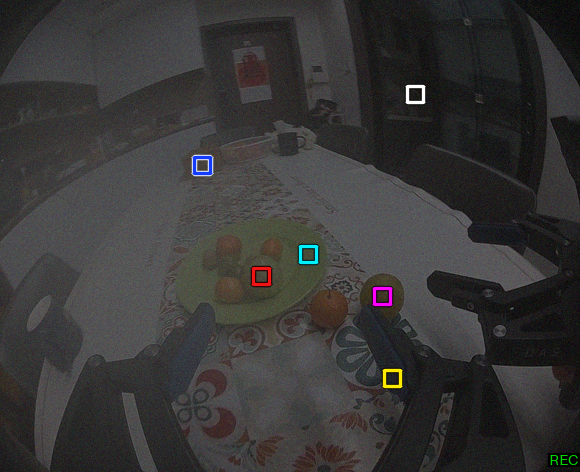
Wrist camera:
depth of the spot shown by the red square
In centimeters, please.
24.6
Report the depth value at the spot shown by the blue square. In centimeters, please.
82.8
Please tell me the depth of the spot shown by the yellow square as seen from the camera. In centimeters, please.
6.8
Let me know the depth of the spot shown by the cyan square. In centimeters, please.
31.2
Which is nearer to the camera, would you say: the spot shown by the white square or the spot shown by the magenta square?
spot shown by the magenta square
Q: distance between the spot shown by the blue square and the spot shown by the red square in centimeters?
75.9
